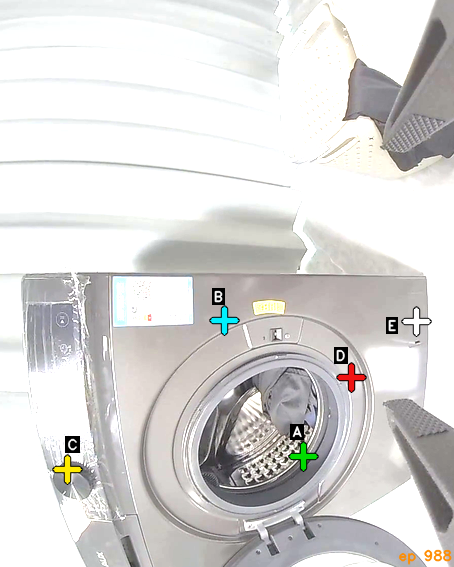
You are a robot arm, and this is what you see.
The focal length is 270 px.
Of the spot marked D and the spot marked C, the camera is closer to the spot marked C.
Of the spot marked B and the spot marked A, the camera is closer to the spot marked B.
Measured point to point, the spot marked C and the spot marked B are 31.7 cm apart.
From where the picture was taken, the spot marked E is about 53.7 cm away.
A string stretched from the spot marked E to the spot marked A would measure 41.2 cm.
